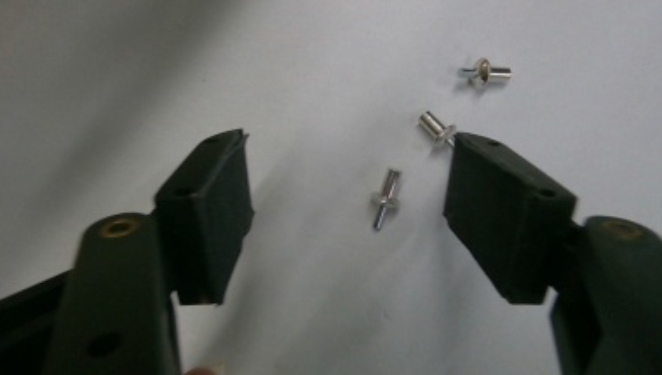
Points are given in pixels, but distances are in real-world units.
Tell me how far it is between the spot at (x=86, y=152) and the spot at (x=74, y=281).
The distance is about 3.1 in.
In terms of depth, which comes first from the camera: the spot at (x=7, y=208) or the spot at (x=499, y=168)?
The spot at (x=499, y=168) is the nearer one.
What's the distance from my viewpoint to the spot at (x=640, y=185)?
Depth: 4.6 in.
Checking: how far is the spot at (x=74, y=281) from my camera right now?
Close to 2.4 in.
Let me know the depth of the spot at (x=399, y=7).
Its depth is about 5.0 in.
